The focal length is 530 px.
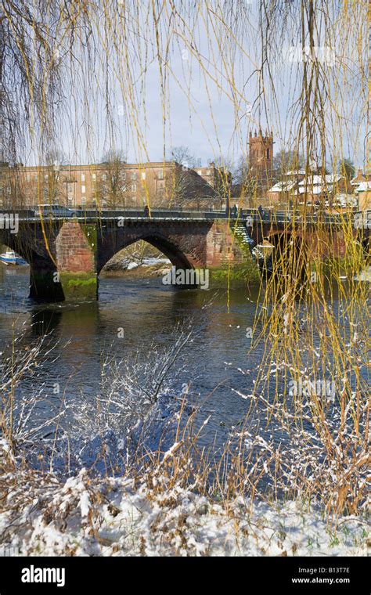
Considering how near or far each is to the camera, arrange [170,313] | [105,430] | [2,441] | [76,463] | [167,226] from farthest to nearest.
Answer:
1. [167,226]
2. [170,313]
3. [105,430]
4. [76,463]
5. [2,441]

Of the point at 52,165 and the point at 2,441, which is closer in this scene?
the point at 52,165

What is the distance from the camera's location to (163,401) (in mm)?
9273

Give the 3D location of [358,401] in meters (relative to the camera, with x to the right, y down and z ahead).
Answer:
(0.89, 0.53, 2.69)

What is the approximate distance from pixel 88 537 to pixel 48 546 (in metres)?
0.23

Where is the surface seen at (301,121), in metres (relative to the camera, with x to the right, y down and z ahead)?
(0.44, -0.66, 1.98)

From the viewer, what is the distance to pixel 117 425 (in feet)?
25.5

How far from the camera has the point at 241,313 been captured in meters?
23.7

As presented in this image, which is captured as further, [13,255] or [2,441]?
[13,255]

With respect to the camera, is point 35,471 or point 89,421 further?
point 89,421

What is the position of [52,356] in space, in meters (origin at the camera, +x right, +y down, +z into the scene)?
(-4.15, 1.85, 16.44)

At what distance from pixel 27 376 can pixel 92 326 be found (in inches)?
302

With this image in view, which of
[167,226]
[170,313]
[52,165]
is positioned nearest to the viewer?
[52,165]

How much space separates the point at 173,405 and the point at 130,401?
0.85 metres

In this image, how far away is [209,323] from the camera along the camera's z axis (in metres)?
21.2

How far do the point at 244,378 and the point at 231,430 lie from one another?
4.16 m

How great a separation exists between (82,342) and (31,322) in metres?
4.20

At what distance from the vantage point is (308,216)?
222 cm

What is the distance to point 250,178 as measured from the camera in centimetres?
234

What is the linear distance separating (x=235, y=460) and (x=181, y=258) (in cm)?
3349

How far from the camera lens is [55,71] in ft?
8.32

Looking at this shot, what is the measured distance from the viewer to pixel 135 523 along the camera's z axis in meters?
3.23

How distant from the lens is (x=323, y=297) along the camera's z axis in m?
2.26
